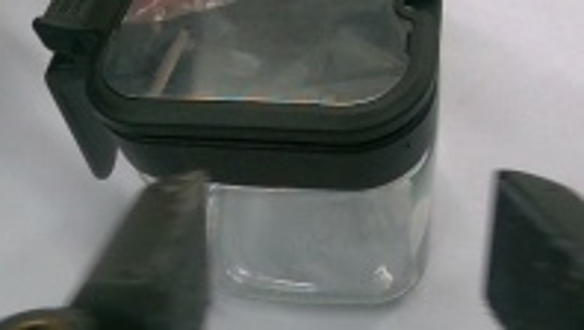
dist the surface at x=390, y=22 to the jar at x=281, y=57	2.5 cm
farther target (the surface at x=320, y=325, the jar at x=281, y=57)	the surface at x=320, y=325
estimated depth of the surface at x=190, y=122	13.0 cm
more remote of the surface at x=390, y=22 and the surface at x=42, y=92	the surface at x=42, y=92
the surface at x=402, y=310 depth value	18.7 cm
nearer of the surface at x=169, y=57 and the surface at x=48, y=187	the surface at x=169, y=57
